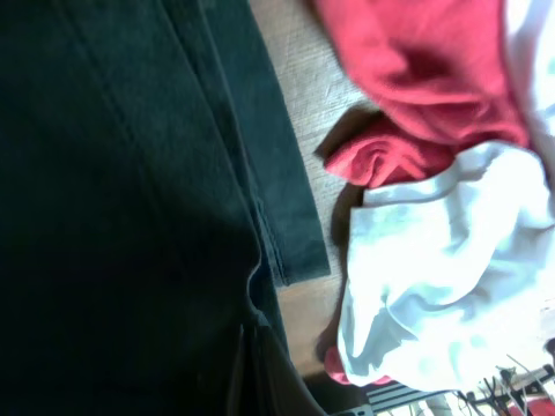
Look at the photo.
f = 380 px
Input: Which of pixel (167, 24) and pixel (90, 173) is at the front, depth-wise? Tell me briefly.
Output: That's pixel (167, 24).
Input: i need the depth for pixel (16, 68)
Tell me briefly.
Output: Its depth is about 121 millimeters.
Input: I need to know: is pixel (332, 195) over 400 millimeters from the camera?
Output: no
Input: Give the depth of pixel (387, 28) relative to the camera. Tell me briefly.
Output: 130 millimeters, roughly.
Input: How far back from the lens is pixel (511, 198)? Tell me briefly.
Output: I'd estimate 155 millimeters.
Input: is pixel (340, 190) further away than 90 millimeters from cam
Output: yes
